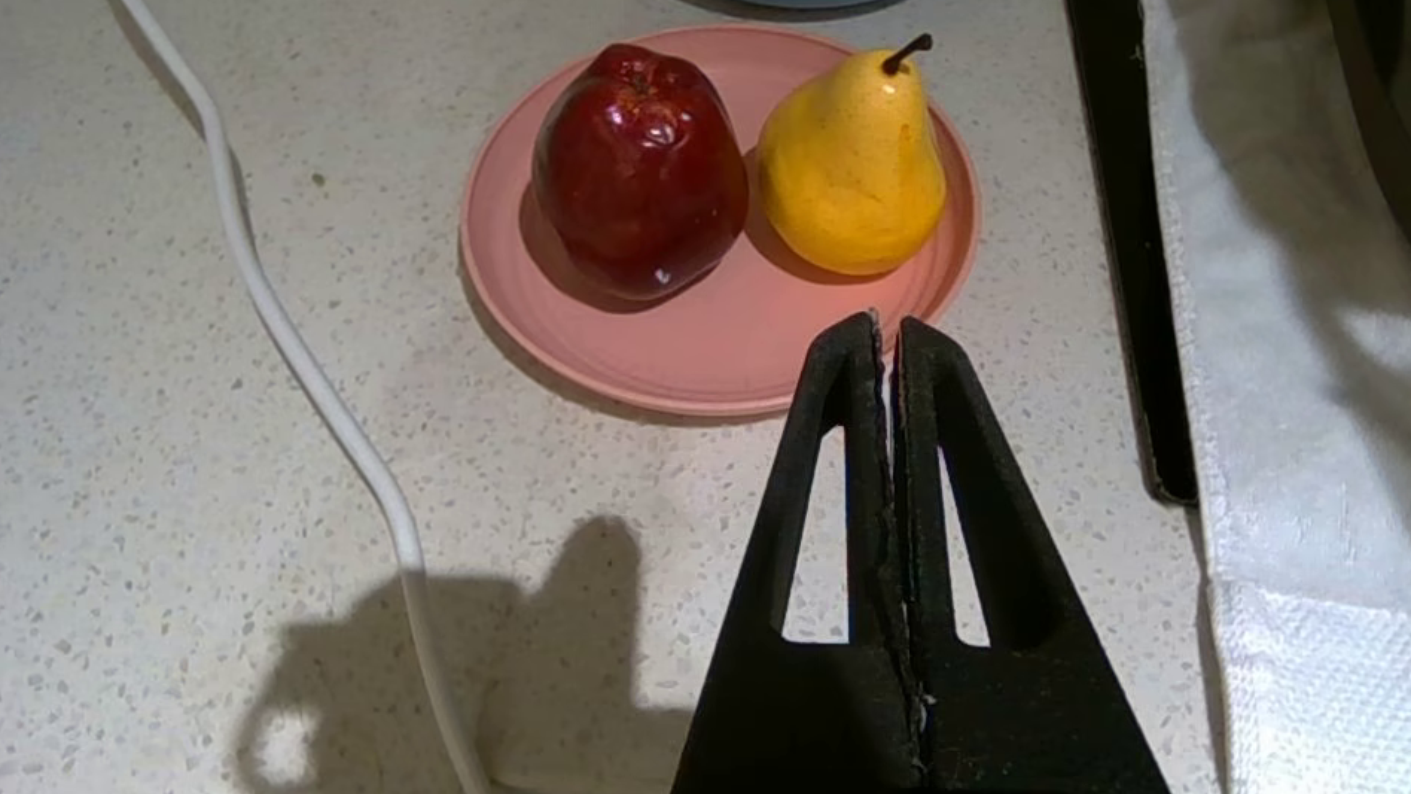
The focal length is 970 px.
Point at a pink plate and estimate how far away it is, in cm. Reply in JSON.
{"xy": [695, 355], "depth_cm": 36.3}
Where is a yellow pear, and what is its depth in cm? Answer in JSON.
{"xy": [847, 149], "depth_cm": 33.3}
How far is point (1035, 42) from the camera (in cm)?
47.6
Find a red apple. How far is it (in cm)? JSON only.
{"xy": [642, 194], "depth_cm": 31.7}
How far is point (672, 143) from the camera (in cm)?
31.4
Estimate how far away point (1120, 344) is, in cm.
37.8
